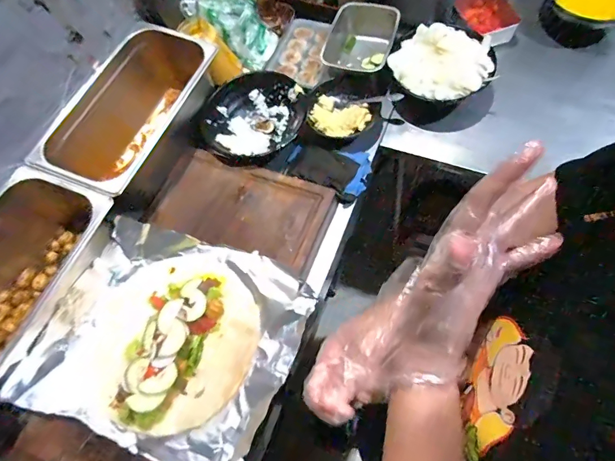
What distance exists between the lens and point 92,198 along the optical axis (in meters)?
0.610

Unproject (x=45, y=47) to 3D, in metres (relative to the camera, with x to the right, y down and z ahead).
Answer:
(-0.391, -0.279, 0.610)

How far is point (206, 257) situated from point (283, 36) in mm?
526

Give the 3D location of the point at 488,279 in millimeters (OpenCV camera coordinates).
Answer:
(146, 39, 302)

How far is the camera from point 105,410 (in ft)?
1.965

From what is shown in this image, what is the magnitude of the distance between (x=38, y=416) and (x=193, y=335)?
0.734 ft

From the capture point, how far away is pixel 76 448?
582mm

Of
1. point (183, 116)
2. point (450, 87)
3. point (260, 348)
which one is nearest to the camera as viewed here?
point (260, 348)

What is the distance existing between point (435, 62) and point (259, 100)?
346 mm

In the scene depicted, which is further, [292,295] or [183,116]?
[183,116]

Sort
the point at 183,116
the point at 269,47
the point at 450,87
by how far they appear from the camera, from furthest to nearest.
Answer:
the point at 269,47
the point at 183,116
the point at 450,87

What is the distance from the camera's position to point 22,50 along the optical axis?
58.9 cm

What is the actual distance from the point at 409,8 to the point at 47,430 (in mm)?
926

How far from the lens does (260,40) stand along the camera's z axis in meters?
0.815

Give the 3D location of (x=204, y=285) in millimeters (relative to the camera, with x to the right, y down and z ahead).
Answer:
(-152, 81, 622)

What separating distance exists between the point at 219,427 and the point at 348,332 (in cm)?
31.0

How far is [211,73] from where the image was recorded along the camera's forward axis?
0.725m

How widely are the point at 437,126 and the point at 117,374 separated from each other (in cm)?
66.9

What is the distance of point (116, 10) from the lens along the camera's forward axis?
663 mm

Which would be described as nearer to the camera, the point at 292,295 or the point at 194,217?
the point at 292,295

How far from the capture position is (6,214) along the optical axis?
67.0 centimetres

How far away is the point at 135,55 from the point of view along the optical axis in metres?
0.730
